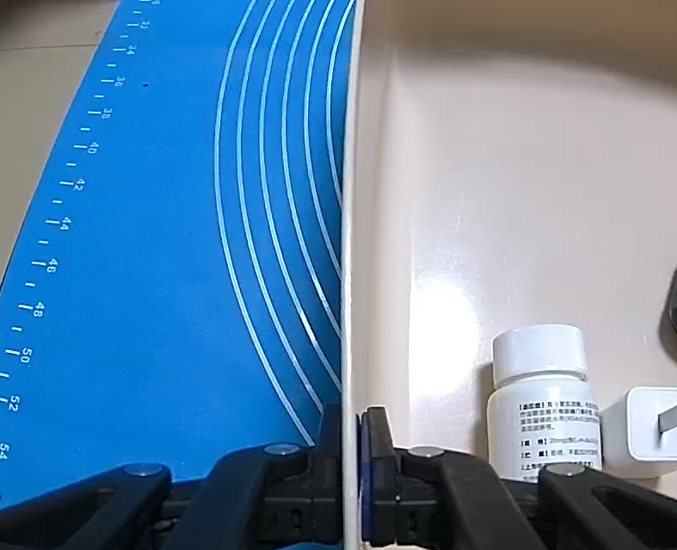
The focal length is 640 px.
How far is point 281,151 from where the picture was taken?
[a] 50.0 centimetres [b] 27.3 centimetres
[b] 27.3 centimetres

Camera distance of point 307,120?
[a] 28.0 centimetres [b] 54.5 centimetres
[a] 28.0 centimetres

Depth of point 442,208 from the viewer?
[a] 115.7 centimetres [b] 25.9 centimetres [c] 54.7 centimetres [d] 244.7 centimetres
[b] 25.9 centimetres

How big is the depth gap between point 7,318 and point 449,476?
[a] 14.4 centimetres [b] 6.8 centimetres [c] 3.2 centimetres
[a] 14.4 centimetres

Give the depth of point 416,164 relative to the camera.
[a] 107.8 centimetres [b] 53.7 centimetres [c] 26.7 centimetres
[c] 26.7 centimetres

